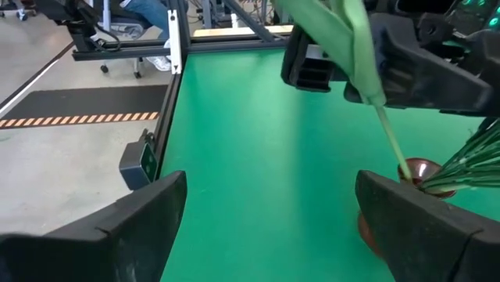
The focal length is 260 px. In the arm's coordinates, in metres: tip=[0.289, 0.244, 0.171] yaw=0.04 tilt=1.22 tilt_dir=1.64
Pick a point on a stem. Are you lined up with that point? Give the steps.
Stem: pixel (380, 112)
Spot straight below the gripper: below the picture
Gap right in the picture ~ 0.082 m
Gap up in the picture ~ 0.080 m
Picture right, in the arm's axes = (cos(yaw), sin(yaw)) = (cos(0.04), sin(0.04)) = (0.999, 0.040)
Picture up, in the arm's axes = (-sin(yaw), cos(yaw)) = (-0.040, 0.999)
Move = gap right * picture right + gap up * picture up = 0.082 * (0.999, 0.040) + 0.080 * (-0.040, 0.999) = (0.079, 0.083) m
Target = tip + move = (0.289, 0.244) + (0.079, 0.083) = (0.368, 0.327) m
Length of the move = sqrt(0.079**2 + 0.083**2) = 0.115 m
Lined up (within 0.02 m)? 0.115 >= 0.02, so no
